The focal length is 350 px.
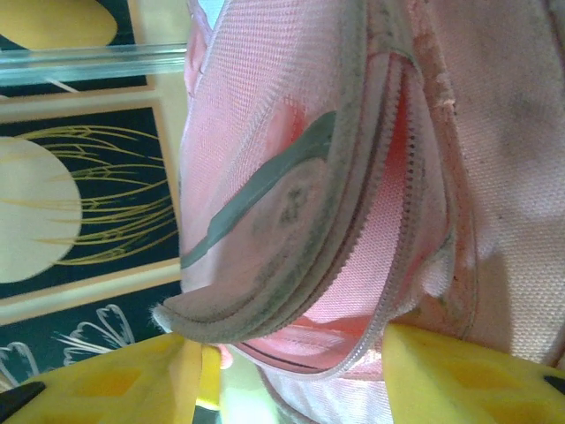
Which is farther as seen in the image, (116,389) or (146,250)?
(146,250)

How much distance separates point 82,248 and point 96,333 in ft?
0.511

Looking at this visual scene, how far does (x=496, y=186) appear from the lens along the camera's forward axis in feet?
0.286

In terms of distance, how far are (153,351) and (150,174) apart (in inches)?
25.81

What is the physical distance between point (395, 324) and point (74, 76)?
761 millimetres

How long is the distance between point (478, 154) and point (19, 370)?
75.8 centimetres

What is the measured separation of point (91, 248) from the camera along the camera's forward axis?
2.097 ft

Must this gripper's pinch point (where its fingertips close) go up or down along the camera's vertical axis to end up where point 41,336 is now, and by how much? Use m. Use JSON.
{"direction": "down", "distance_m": 0.175}

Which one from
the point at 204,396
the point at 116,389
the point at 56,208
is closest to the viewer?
the point at 116,389

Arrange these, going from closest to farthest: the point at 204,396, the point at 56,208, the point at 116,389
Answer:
the point at 116,389
the point at 204,396
the point at 56,208

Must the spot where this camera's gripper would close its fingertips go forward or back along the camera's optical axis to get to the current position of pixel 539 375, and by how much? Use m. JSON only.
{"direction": "back", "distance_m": 0.030}

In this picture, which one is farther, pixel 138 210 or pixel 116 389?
pixel 138 210

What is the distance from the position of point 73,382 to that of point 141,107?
2.344 ft

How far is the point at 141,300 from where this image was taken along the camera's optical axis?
2.142 ft

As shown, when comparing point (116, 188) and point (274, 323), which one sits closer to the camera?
point (274, 323)

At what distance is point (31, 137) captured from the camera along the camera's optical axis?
631 millimetres

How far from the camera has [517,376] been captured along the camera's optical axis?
0.207ft

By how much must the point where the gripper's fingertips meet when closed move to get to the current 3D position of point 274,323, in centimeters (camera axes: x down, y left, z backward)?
(-1.0, 0.4, 1.3)

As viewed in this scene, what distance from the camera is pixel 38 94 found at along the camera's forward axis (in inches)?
25.22

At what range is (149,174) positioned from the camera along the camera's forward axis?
0.681 meters

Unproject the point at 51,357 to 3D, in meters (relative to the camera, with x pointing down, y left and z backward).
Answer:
(0.247, 0.403, -0.602)

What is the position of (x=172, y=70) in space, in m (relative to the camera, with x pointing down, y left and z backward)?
(-0.298, 0.224, -0.709)

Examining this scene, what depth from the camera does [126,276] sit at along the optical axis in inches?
25.61

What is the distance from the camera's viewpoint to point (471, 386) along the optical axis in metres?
0.062

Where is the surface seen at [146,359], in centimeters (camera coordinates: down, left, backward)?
(3.0, 2.9, -7.4)

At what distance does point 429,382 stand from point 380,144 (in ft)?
0.158

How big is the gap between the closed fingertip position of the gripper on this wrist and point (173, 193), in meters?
0.639
